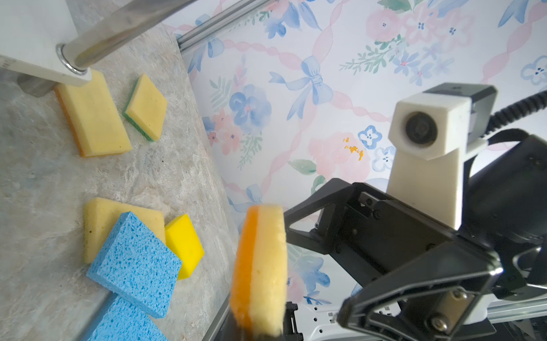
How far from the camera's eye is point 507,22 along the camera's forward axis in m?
0.638

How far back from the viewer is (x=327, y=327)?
41.3 cm

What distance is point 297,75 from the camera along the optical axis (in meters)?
0.724

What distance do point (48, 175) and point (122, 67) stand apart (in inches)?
10.04

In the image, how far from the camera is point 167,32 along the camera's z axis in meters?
0.637

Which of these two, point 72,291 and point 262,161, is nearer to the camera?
point 72,291

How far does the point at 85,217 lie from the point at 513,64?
95.0 cm

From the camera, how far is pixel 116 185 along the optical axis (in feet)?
0.985

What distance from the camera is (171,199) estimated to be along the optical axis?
41.3 centimetres

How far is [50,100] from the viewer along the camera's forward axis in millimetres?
247

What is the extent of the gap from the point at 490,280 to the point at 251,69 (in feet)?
2.435

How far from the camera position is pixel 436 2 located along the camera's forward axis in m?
0.663

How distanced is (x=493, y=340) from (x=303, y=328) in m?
0.712

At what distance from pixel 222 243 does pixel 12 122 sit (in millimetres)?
447

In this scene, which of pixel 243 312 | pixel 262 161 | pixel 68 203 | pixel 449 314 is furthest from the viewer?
pixel 262 161

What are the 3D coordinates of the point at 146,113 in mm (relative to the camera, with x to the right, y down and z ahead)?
(-231, -97, 388)

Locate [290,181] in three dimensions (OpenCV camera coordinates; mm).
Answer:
(51, 34, 732)

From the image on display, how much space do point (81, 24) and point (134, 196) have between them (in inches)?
10.65

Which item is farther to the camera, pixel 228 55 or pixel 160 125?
pixel 228 55

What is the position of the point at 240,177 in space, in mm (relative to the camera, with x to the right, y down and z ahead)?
(-118, 25, 759)

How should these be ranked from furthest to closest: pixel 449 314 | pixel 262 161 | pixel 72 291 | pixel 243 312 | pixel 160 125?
pixel 262 161, pixel 160 125, pixel 72 291, pixel 449 314, pixel 243 312

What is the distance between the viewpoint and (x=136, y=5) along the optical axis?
8.01 inches
